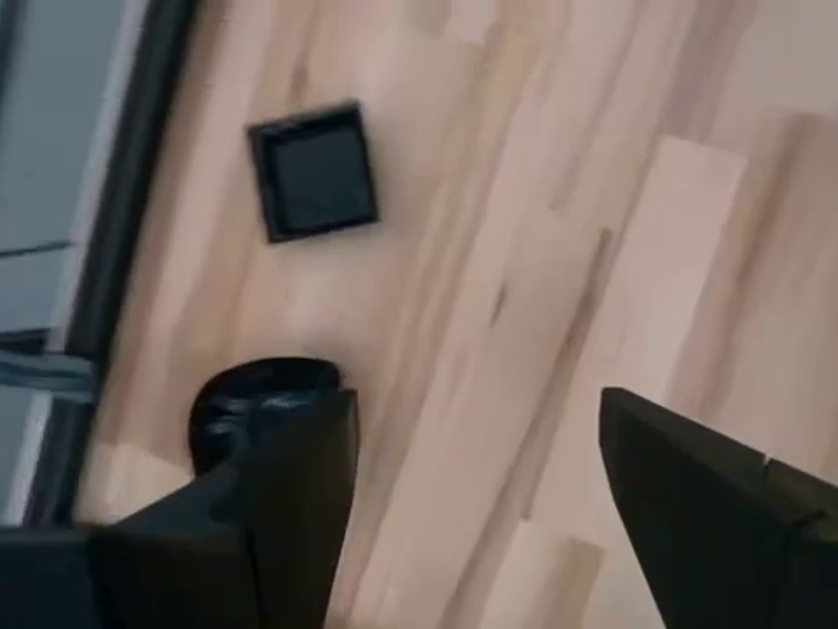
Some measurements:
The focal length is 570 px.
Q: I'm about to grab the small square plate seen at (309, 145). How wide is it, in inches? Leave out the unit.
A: 2.3
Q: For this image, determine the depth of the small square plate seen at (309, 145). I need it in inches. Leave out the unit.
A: 11.5
